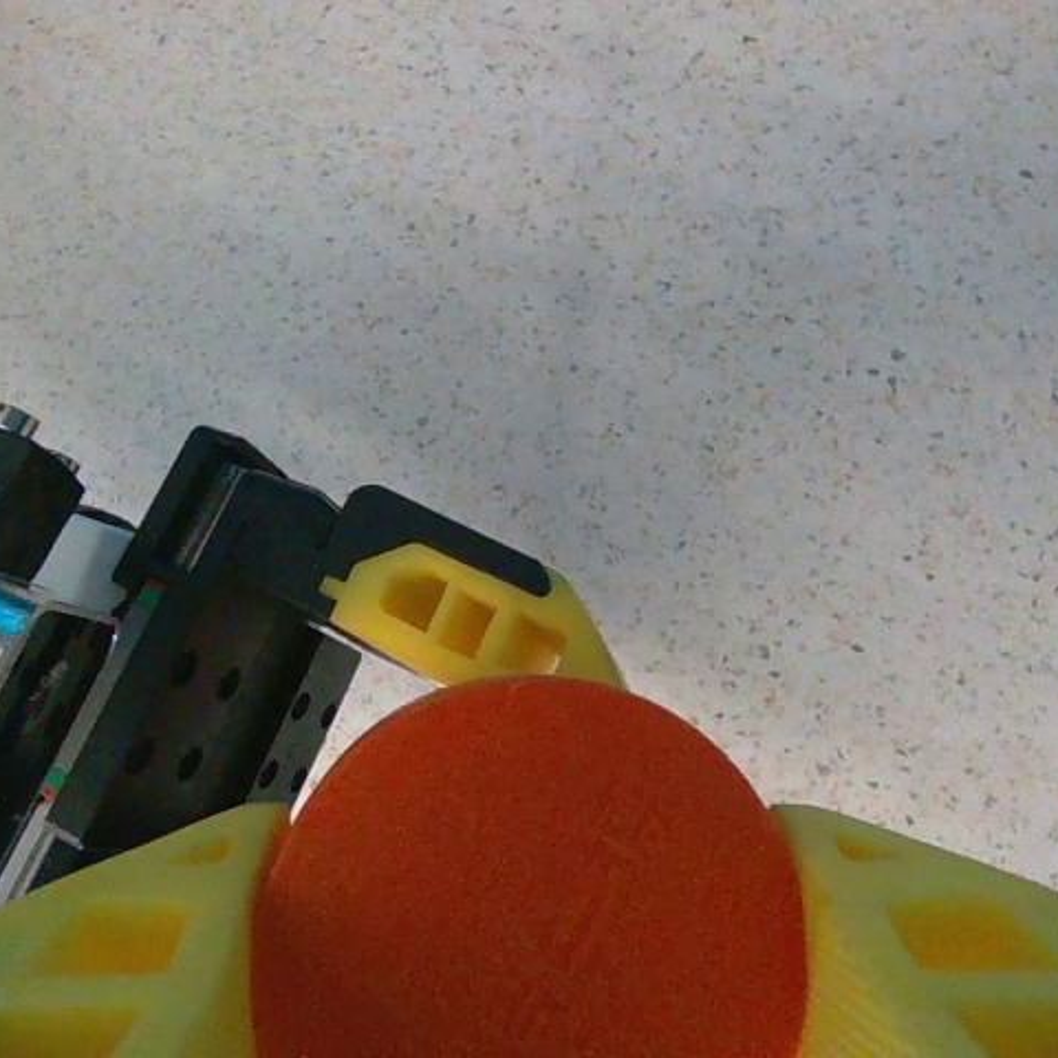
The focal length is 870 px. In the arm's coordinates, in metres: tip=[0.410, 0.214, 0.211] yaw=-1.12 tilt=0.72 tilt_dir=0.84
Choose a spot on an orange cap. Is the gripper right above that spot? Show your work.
Orange cap: at (536, 871)
Spot straight below the gripper: (536, 858)
Error right in the picture: about 0.005 m
Error up in the picture: about 0.002 m
Picture right, in the arm's axes = (cos(yaw), sin(yaw)) = (cos(-1.12), sin(-1.12)) = (0.436, -0.900)
Picture up, in the arm's axes = (-sin(yaw), cos(yaw)) = (0.900, 0.436)
Move = error right * picture right + error up * picture up = 0.005 * (0.436, -0.900) + 0.002 * (0.900, 0.436) = (0.004, -0.004) m
New position = tip + move = (0.410, 0.214) + (0.004, -0.004) = (0.414, 0.210) m
Distance to move = sqrt(0.004^2 + (-0.004)^2) = 0.006 m
Lined up (within 0.02 m)? 0.006 < 0.02, so yes
